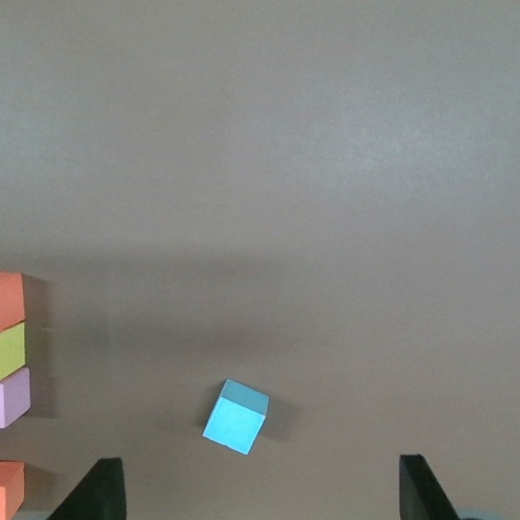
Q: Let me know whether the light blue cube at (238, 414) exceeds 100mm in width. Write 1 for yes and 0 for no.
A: 0
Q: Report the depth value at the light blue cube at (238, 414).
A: 572mm
